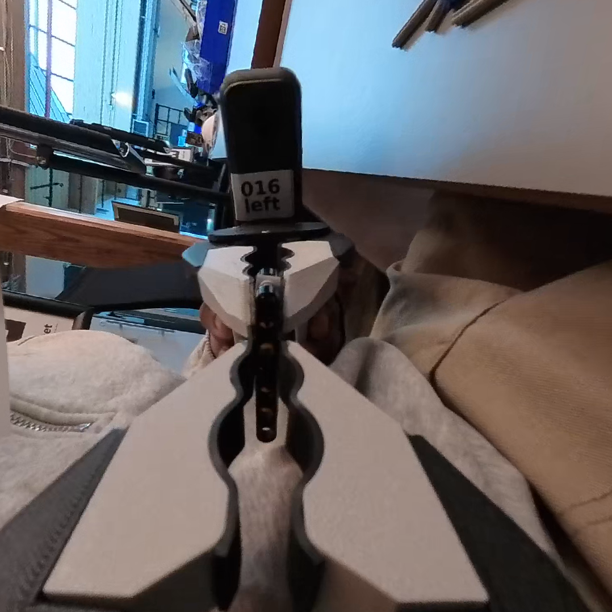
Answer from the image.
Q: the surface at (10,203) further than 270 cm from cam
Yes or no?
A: No.
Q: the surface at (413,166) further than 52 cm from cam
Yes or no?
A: No.
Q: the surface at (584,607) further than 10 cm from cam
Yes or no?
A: No.
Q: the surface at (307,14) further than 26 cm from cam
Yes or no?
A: Yes.
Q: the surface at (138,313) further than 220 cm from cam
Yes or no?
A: Yes.
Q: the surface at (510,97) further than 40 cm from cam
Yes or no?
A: No.
